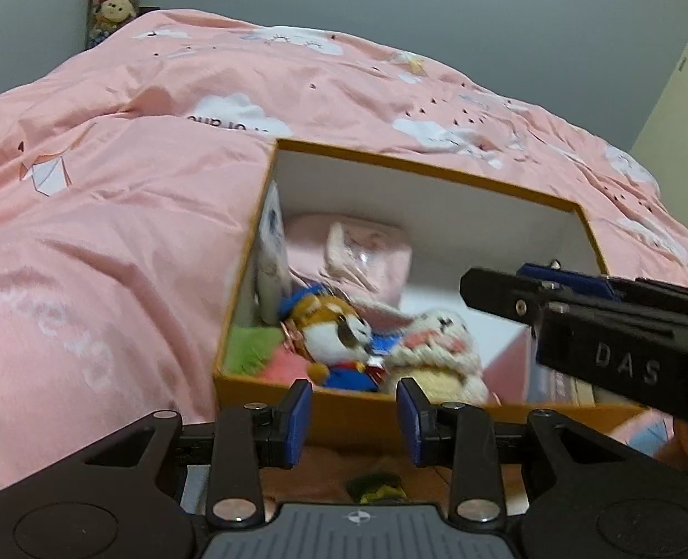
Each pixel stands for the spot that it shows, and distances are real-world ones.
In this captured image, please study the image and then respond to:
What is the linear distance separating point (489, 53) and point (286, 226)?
2.118m

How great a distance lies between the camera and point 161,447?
76mm

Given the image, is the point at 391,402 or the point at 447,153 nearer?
the point at 391,402

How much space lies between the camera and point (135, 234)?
0.255 m

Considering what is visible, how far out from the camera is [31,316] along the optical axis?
0.171m

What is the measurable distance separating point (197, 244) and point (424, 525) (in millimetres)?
279

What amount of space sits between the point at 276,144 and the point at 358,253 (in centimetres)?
12.4

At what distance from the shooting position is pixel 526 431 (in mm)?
90

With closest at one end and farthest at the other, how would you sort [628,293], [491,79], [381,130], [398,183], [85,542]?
[85,542] → [628,293] → [398,183] → [381,130] → [491,79]

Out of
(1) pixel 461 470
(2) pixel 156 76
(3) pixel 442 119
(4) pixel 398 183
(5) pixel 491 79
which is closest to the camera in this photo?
(1) pixel 461 470

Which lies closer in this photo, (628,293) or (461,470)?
(461,470)

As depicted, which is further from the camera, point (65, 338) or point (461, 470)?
point (65, 338)

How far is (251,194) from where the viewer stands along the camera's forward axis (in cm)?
38.5

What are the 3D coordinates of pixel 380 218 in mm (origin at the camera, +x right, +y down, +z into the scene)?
(35, -60, 403)

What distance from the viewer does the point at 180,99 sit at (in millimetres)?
500

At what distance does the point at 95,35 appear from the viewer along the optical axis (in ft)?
5.187

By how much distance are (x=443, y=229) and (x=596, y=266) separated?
15.7 cm

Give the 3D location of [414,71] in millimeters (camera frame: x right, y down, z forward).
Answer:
(204, -616, 1107)

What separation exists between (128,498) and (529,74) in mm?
2529

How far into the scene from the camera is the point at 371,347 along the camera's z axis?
33.7 centimetres

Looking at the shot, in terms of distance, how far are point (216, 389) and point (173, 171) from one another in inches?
9.95

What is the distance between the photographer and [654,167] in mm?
2025

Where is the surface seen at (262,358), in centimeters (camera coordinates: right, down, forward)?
(-5.5, 5.3, 27.4)
